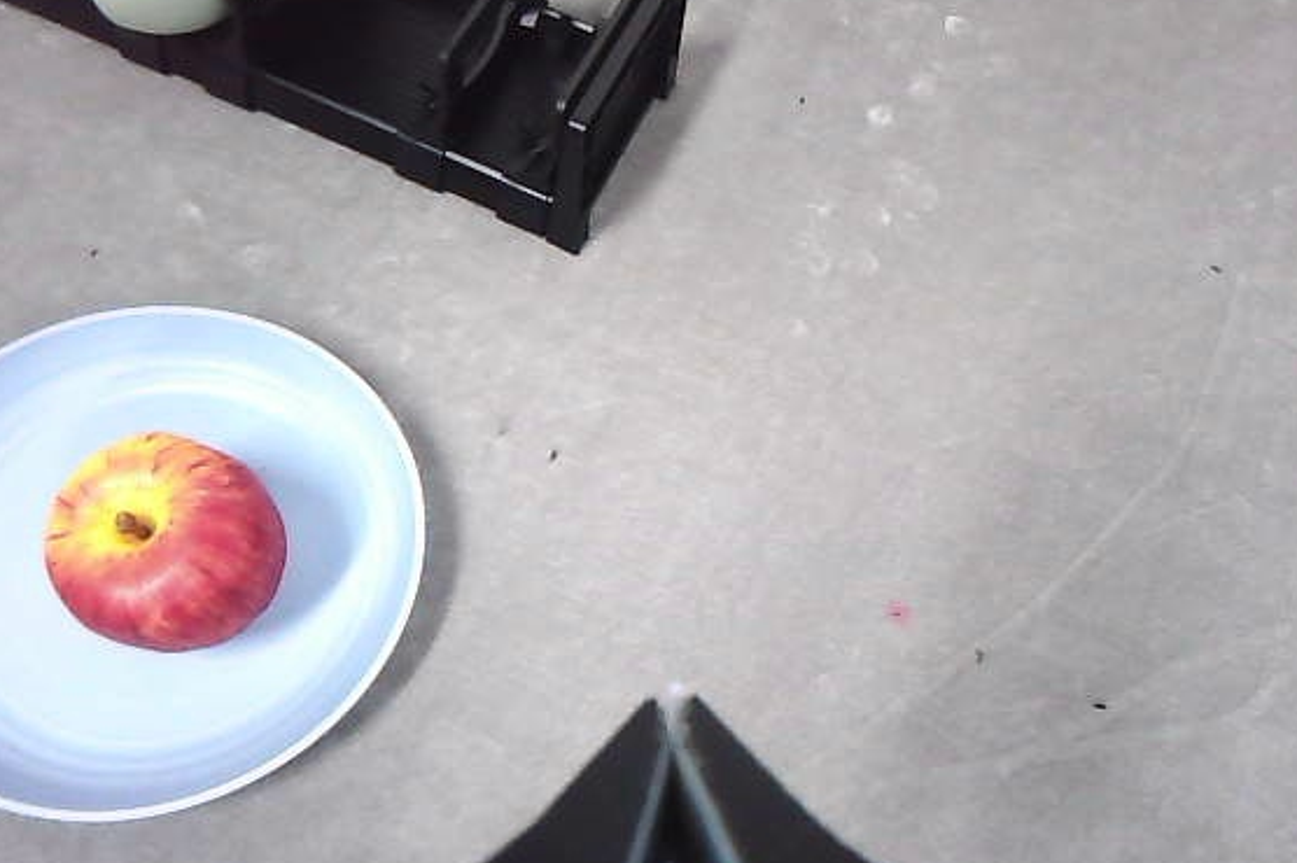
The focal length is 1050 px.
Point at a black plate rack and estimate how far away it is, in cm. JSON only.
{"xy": [505, 103], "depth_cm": 50.2}
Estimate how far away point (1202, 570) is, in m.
0.47
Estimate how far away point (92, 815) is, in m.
0.35
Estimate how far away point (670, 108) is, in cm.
52.9
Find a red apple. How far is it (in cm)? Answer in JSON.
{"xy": [162, 530], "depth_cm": 33.7}
